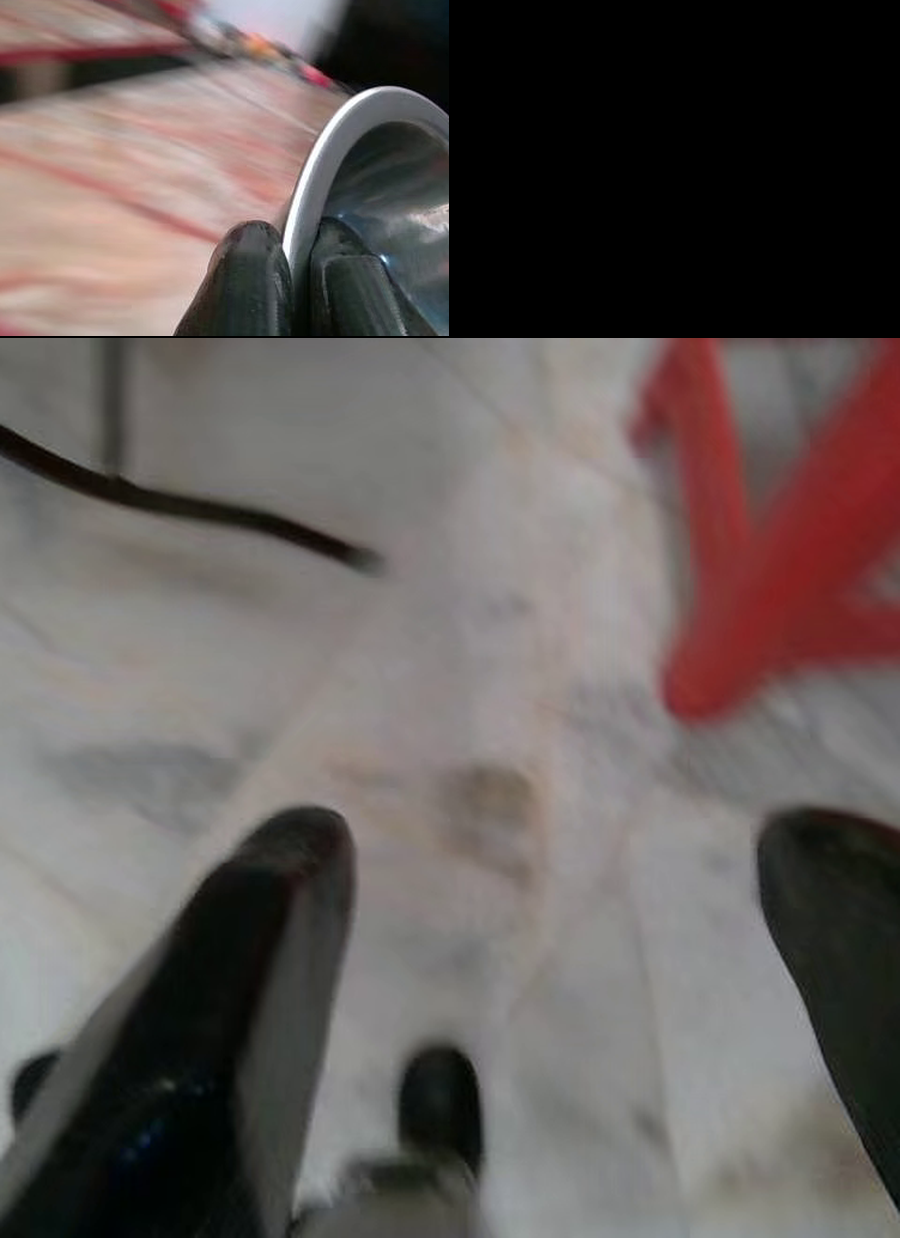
**Find the distance between the surface at (332, 158) and the camera.**
0.096 m

**Does the steel bowl seen at (425, 264) lie farther from the camera than the surface at (345, 112)?**
yes

**Tell me if the surface at (276, 325) is nearer to the camera than 0.037 m.**
no

**How much is the distance from the steel bowl seen at (425, 264) to the surface at (345, 112)?**
0.076 m

**Is the surface at (370, 227) out past 0.071 m from the camera?**
yes

**What's the distance from my viewpoint to the surface at (375, 196)?**
0.142 m

